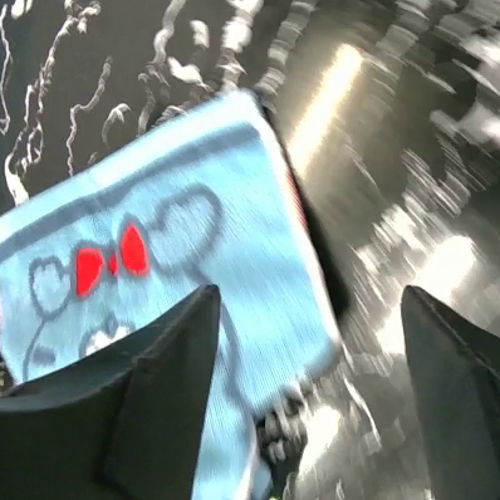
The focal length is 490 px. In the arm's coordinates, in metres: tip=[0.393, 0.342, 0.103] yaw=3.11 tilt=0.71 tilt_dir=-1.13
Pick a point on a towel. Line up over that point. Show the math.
Towel: at (191, 207)
Going straight down, the gripper lands at: (381, 230)
Offset right in the image ≈ -0.096 m
Offset up in the image ≈ 0.007 m
Image right, in the arm's axes = (cos(yaw), sin(yaw)) = (cos(3.11), sin(3.11)) = (-1.000, 0.032)
Image up, in the arm's axes = (-sin(yaw), cos(yaw)) = (-0.032, -1.000)
Move = offset right × image right + offset up × image up = -0.096 × (-1.000, 0.032) + 0.007 × (-0.032, -1.000) = (0.096, -0.010) m
Target = tip + move = (0.393, 0.342) + (0.096, -0.010) = (0.489, 0.332) m
Length of the move = √(0.096² + (-0.010)²) = 0.097 m
Lined up before the move (within 0.02 m)? 0.097 ≥ 0.02, so no
